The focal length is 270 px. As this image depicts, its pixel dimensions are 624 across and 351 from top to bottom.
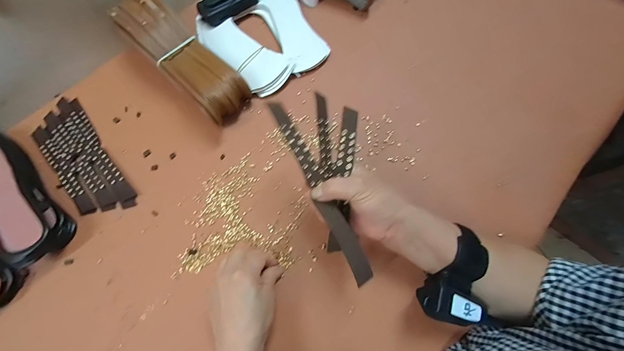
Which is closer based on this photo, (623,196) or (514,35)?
(514,35)

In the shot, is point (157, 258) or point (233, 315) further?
point (157, 258)

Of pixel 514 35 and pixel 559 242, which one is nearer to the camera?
pixel 514 35

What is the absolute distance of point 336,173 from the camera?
1.022ft

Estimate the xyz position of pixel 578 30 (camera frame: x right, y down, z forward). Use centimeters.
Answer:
(62.5, -34.0, 63.7)

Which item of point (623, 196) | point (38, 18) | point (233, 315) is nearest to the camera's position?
point (233, 315)

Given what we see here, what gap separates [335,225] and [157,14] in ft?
1.332

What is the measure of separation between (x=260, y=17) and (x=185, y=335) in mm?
519

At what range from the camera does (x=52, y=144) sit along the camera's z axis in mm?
409

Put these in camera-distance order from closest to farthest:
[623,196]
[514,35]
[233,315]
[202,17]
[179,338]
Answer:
[233,315] → [179,338] → [202,17] → [514,35] → [623,196]

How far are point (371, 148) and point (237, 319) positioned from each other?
0.933 ft

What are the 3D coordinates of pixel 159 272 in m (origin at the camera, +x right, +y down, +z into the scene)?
(-0.200, 0.127, 0.355)

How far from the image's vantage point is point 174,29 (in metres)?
0.408

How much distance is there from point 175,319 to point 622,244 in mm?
1507

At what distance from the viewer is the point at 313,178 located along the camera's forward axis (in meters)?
0.290

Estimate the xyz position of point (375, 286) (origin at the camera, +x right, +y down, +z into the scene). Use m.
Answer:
(0.081, 0.141, 0.346)

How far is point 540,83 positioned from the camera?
0.858 m

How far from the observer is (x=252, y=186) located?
0.396 meters

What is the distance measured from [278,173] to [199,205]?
4.73 inches

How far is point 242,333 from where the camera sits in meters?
0.266

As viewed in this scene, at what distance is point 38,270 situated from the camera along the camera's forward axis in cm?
35.7

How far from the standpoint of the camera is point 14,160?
37.6 centimetres

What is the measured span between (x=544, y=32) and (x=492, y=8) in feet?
0.494
